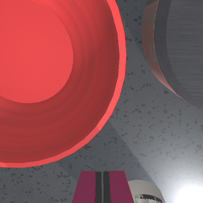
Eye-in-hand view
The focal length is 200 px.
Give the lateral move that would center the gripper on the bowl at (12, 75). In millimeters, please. left 55 mm
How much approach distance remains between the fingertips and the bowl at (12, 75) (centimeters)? ~4.6 cm
